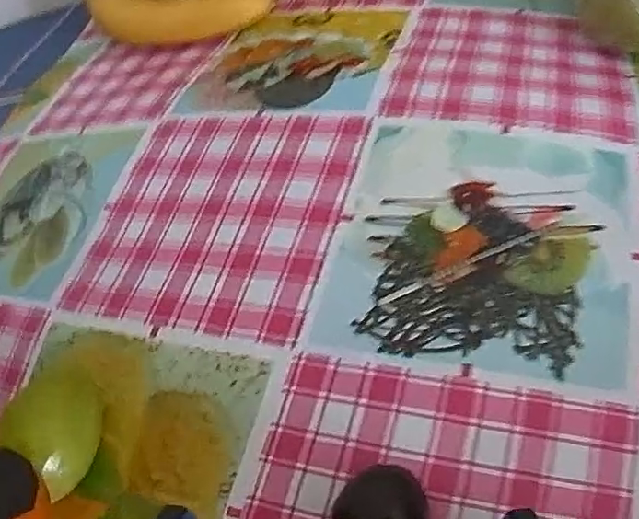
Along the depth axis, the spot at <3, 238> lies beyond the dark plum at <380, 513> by 15.0 centimeters.
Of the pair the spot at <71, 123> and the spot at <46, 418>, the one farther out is the spot at <71, 123>.
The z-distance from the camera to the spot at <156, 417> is 19.6 centimeters.
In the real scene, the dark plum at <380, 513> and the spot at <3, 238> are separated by 26.1 centimeters, point to point.
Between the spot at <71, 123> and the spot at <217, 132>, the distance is 12.3 centimeters.
